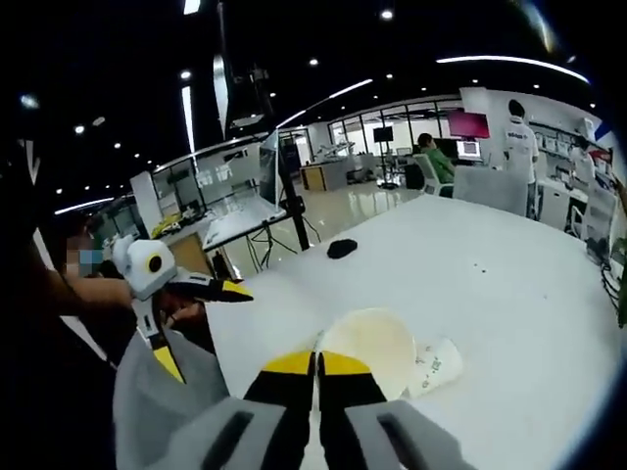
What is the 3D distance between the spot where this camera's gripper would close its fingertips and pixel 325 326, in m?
0.275

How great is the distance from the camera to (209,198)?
5.252m

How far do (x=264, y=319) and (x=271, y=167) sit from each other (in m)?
0.442

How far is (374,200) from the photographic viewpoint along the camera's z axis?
3.743 meters

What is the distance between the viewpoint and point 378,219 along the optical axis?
82.5 centimetres

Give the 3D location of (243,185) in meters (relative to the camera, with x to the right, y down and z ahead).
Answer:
(-2.052, -1.952, 5.445)

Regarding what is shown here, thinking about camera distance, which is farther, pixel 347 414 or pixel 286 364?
pixel 286 364

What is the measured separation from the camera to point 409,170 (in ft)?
12.258

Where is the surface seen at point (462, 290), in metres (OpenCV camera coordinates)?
(0.331, 0.083, 0.371)

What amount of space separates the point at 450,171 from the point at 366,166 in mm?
3707

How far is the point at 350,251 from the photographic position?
626mm

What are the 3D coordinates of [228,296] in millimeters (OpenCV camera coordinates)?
(-132, 66, 293)

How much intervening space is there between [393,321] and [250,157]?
6.274m

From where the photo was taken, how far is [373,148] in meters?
5.169

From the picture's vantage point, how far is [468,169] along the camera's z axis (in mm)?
795

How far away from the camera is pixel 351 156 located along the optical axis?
16.264 feet

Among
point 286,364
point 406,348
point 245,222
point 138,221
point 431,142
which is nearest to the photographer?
point 286,364

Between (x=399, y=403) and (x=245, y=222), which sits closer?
(x=399, y=403)

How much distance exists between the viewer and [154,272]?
21.5 cm

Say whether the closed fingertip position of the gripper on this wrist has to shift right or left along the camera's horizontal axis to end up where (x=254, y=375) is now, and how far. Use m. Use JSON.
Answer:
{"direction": "left", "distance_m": 0.119}

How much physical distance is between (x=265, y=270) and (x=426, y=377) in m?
0.539

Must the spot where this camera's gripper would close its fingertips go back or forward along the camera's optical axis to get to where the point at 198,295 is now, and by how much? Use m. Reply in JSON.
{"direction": "forward", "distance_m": 0.150}

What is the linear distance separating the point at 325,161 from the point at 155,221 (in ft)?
16.978

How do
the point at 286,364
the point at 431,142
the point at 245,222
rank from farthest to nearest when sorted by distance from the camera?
the point at 431,142 > the point at 245,222 > the point at 286,364

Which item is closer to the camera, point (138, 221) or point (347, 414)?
point (347, 414)

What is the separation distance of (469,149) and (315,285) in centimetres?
299.4

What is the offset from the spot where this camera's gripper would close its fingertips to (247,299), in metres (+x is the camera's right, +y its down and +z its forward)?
(-0.117, 0.016, 0.178)
